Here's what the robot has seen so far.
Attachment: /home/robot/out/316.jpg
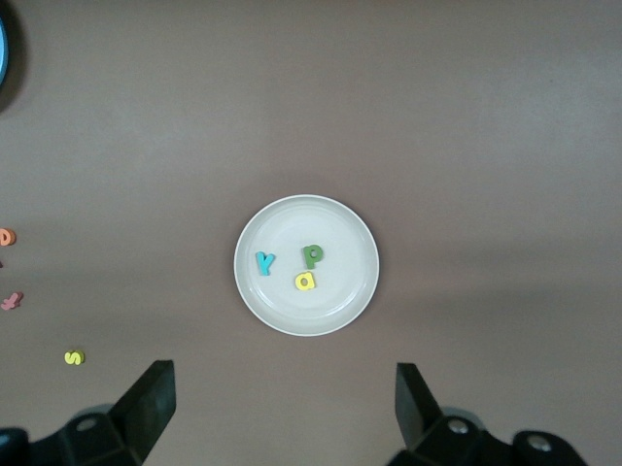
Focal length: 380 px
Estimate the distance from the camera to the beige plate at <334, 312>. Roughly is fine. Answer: Approximately 535 mm.
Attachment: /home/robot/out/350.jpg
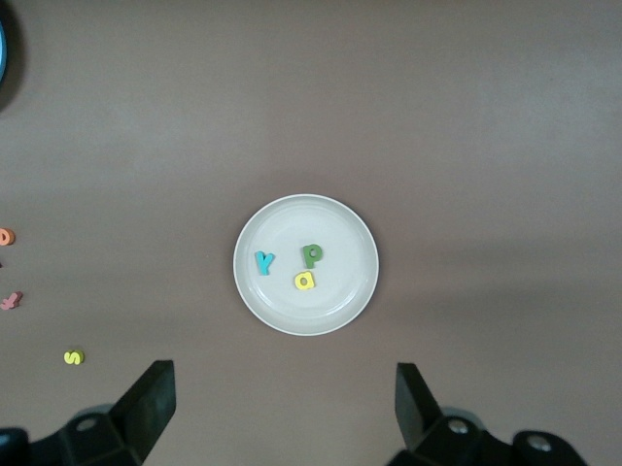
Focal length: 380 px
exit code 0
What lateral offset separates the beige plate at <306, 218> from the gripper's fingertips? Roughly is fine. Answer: Right 5 mm.
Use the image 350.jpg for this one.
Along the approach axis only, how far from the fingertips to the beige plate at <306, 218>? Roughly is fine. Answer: Approximately 363 mm.
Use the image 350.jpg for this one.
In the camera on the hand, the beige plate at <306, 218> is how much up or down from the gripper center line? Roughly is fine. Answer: Up 40 mm.
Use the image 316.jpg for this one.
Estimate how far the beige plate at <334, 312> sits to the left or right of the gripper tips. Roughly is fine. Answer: Right 45 mm.
